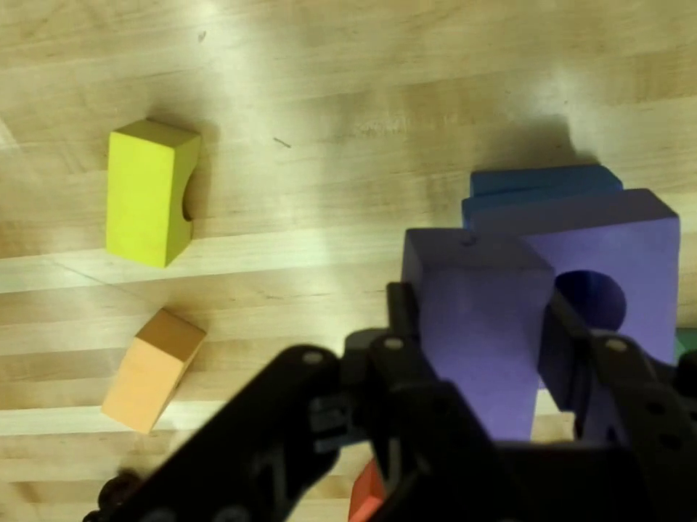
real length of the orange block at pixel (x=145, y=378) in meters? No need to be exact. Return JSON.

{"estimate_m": 0.08}

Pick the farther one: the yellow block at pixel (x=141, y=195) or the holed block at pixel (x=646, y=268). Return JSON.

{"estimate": "yellow block"}

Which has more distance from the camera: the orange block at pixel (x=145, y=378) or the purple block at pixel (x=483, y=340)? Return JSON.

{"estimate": "orange block"}

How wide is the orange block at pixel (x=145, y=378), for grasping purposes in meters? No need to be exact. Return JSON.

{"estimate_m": 0.04}

